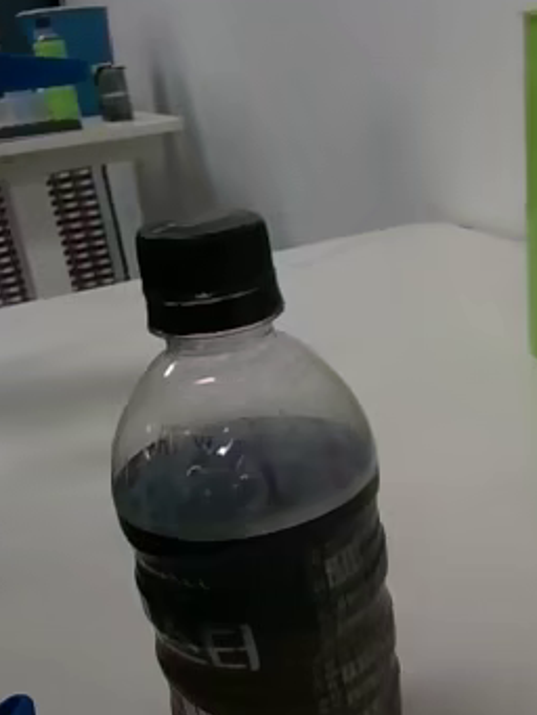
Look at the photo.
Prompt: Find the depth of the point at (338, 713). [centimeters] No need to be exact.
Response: 21 centimeters.

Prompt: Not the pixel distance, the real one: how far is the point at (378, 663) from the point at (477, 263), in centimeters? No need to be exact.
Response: 69 centimeters.

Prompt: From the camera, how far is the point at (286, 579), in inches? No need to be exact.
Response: 7 inches.

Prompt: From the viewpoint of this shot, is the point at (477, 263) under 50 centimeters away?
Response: No.

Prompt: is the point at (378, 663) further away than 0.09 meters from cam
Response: Yes.

